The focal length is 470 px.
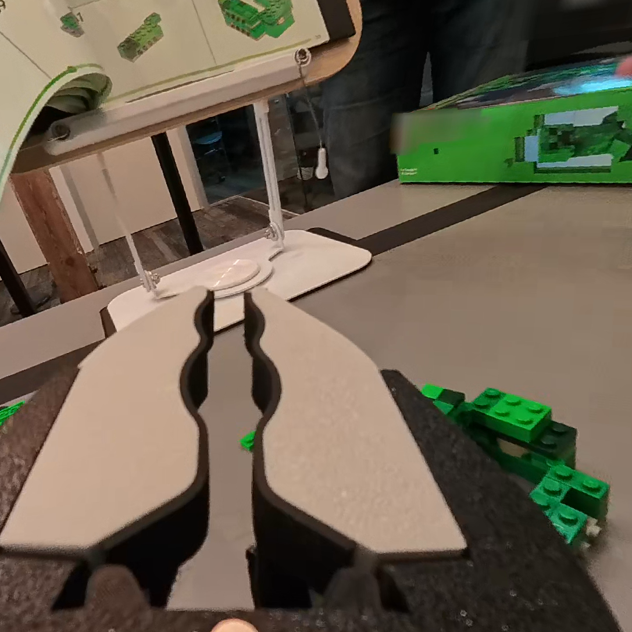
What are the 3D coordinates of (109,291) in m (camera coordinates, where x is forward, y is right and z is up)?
(0.489, -0.234, 0.028)

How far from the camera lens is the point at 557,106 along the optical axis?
460 millimetres

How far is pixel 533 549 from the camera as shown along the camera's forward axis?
0.228 feet

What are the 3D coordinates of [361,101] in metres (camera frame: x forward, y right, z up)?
(1.006, 0.078, 0.441)

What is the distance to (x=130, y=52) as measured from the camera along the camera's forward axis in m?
0.319

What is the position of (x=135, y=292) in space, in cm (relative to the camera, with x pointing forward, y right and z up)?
(45.9, -19.1, 2.4)

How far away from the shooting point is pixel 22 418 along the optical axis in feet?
0.243

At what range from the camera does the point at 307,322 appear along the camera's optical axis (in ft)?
0.367

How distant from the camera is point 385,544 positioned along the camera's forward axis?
6.6 centimetres

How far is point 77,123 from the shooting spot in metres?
0.299

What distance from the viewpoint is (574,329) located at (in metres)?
0.284

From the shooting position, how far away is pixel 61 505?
0.062m
